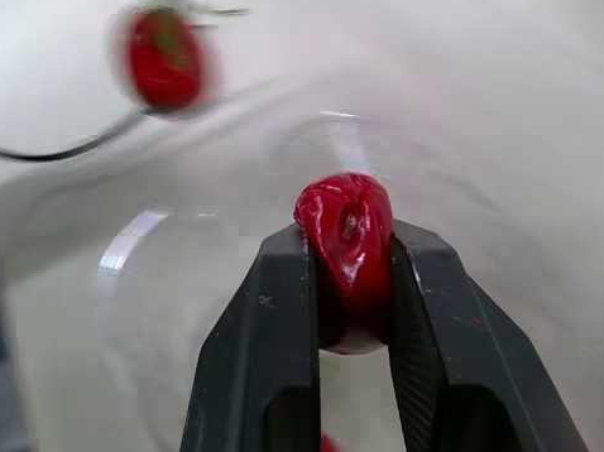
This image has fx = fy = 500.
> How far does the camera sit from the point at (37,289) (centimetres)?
29.6
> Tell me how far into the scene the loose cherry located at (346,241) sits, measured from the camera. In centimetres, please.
8.2
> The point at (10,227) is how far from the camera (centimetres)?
32.6
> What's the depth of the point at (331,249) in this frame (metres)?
0.081
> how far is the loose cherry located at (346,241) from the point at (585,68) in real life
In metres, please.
0.304
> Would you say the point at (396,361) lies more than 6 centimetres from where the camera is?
yes
